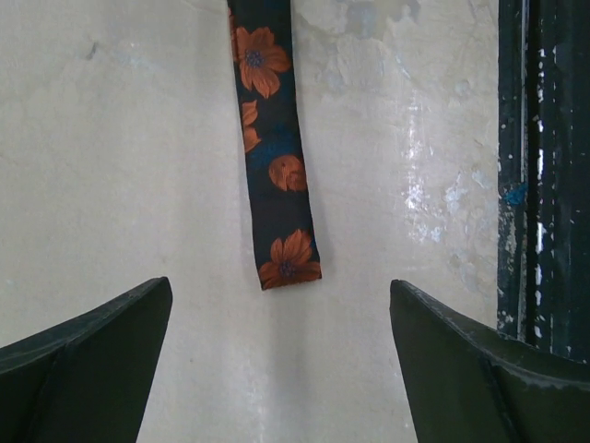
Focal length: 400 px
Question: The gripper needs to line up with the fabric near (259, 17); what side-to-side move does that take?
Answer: Roughly 0.016 m to the left.

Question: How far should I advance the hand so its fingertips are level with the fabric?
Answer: The fabric is 0.171 m ahead.

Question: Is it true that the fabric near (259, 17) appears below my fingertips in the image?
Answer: No.

